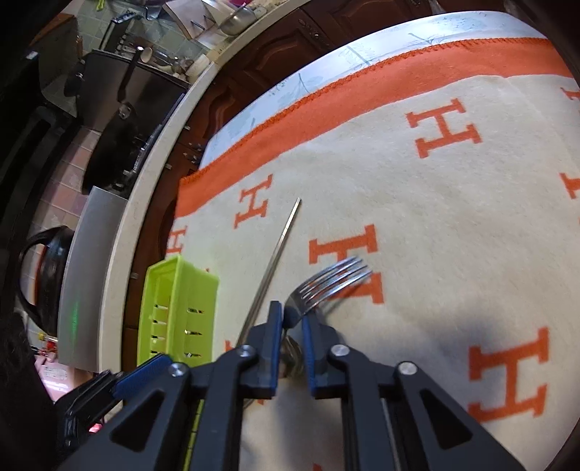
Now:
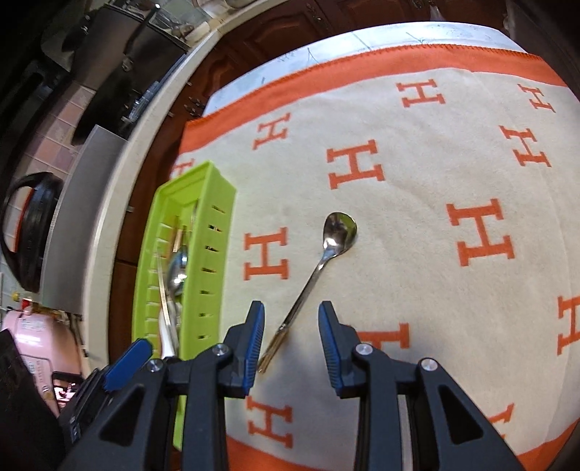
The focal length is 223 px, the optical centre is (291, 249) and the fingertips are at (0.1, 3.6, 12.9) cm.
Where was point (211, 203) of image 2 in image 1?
[185, 306]
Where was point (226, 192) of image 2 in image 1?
[203, 289]
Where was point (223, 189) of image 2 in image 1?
[200, 286]
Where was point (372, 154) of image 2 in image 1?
[369, 252]
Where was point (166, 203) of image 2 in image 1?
[159, 283]
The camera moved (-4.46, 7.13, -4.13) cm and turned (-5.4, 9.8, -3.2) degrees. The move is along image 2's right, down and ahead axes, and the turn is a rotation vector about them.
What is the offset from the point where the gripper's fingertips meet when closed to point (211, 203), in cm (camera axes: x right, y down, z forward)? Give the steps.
In image 1: (185, 306)
Lens distortion: too large to triangulate
Depth ≈ 19.5 cm
Right of the camera ≈ -7.4 cm
Down from the camera ≈ -4.3 cm
From the fingertips = (right, down, depth) - fingertips = (-7.4, -4.3, 19.5) - (0.1, 3.6, 12.9) = (-7.5, -7.9, 6.6) cm
Is that point where the fingertips would close? no
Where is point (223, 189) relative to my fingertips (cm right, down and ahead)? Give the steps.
In image 1: (200, 286)
Lens distortion: small
Without the rotation = (200, 286) rotated by (5.4, -9.8, 3.2) degrees = (151, 260)
Disparity in x = 151 - 223 = -72 px
Pixels from centre = 151 - 291 = -140 px
Depth = (focal length · move right - pixels from centre · move ahead) / disparity = (223 · (-4.46) - (-140) · (-4.13)) / (-72) = (-994.58 - 578.2) / (-72) = -1572.78 / (-72) = 21.8 cm
Right of the camera ≈ -7.0 cm
Down from the camera ≈ -6.2 cm
From the fingertips = (right, down, depth) - fingertips = (-7.0, -6.2, 21.8) - (0.1, 3.6, 12.9) = (-7.1, -9.8, 8.9) cm
Is that point where the fingertips would close? no
